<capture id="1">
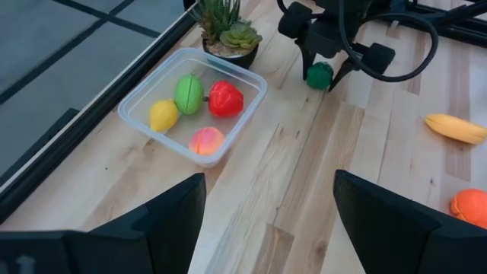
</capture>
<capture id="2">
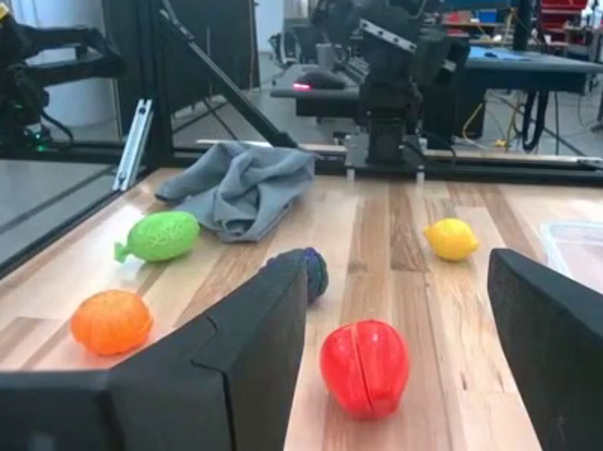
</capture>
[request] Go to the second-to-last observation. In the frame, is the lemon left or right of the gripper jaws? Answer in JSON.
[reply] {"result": "left"}
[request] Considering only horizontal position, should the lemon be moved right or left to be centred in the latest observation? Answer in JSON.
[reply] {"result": "left"}
